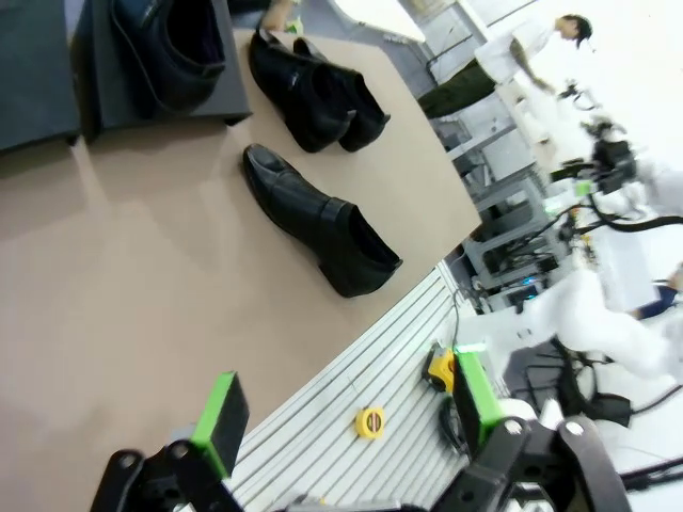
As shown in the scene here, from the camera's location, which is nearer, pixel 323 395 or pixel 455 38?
pixel 323 395

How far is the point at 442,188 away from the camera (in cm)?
95.2

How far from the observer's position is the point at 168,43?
12.18 inches

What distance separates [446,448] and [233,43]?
93.7 cm

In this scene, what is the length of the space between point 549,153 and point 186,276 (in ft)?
9.420

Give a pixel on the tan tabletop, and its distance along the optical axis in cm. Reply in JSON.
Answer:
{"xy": [128, 267], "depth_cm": 37.8}

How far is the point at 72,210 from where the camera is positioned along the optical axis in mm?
346

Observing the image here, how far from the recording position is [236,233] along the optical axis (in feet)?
1.616

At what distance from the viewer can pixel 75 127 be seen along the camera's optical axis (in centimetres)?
31.0

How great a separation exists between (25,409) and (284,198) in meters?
0.404

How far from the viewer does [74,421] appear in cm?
28.3

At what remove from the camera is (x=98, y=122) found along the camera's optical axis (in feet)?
1.117

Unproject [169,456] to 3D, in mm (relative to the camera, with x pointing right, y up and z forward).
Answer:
(-51, -56, 95)

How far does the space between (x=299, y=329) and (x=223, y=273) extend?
12.7 centimetres

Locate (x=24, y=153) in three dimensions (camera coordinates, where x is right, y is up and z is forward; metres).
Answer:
(-0.358, 0.122, 0.314)

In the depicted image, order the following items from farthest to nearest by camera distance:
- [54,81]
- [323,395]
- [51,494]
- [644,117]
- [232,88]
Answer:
[644,117] > [323,395] > [232,88] > [54,81] > [51,494]

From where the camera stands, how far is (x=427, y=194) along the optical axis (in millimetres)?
888

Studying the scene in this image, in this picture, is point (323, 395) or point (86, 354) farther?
point (323, 395)
